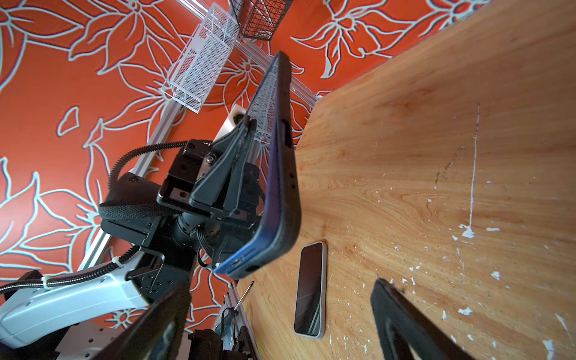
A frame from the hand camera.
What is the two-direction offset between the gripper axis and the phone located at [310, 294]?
right 58 mm, down 268 mm

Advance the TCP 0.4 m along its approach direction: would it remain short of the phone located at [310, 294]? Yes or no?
no

